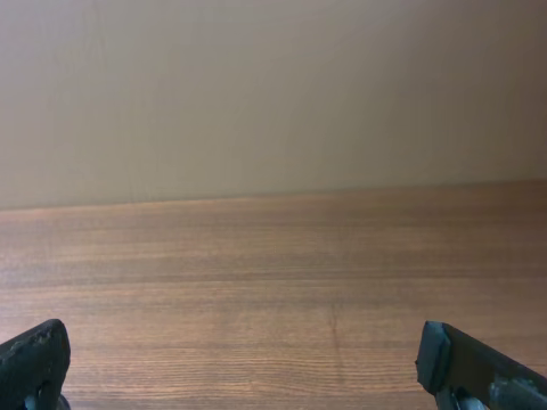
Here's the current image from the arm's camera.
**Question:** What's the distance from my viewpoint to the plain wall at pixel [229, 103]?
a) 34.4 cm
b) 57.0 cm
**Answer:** b)

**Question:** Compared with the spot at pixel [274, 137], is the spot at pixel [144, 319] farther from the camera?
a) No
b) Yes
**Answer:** a)

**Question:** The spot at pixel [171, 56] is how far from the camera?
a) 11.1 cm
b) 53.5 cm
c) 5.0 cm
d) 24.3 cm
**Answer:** b)

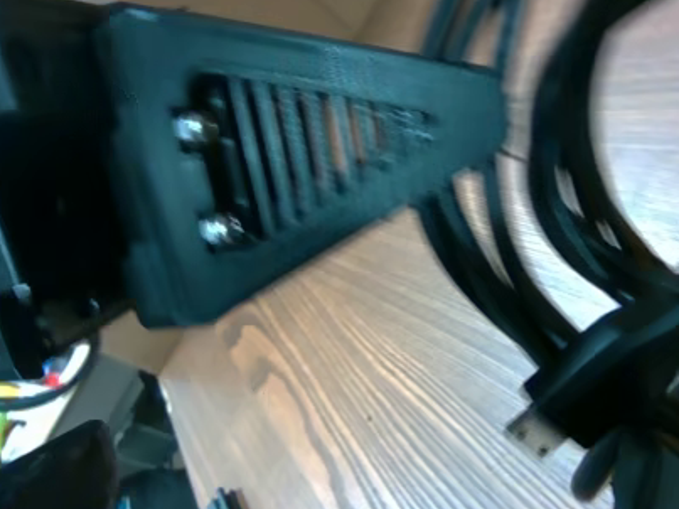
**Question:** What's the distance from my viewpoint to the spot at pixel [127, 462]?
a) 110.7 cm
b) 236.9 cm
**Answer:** b)

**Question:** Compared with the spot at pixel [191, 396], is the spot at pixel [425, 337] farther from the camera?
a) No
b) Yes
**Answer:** a)

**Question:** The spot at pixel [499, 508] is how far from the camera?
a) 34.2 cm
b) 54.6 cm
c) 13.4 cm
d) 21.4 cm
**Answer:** a)

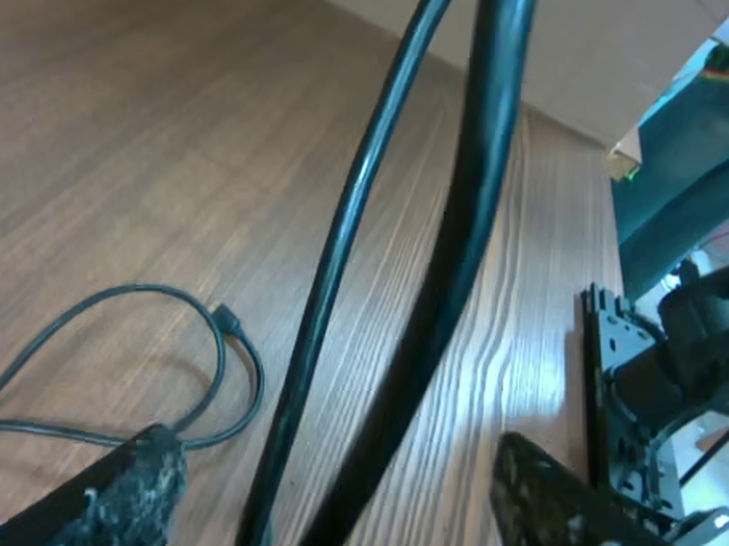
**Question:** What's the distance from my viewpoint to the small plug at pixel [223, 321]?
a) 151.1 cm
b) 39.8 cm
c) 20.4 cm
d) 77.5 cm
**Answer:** b)

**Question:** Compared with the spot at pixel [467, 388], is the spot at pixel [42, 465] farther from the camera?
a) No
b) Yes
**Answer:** a)

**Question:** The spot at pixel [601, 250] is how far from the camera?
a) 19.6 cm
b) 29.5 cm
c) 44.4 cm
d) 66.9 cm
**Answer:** d)

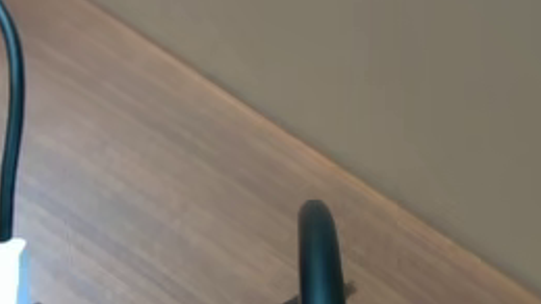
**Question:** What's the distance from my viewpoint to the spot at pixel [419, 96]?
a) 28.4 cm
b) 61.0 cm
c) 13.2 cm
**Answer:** b)

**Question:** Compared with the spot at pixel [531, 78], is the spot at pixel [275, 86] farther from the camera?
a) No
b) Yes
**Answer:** b)

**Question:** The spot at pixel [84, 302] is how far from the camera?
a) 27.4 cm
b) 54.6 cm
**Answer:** b)

